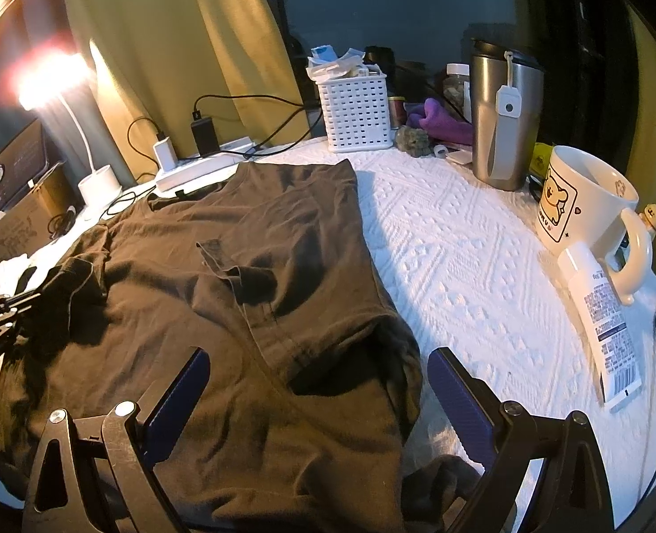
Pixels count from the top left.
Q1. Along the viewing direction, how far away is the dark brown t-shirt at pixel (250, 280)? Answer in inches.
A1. 7.7 inches from the camera.

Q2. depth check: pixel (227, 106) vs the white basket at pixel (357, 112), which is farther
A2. I'd go with pixel (227, 106).

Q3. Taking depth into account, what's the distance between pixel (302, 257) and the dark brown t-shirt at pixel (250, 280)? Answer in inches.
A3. It's about 1.7 inches.

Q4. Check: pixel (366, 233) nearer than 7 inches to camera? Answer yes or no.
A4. No.

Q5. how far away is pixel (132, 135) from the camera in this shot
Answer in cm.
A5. The camera is 38.9 centimeters from pixel (132, 135).

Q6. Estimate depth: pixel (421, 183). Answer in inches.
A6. Pixel (421, 183) sits about 11.5 inches away.

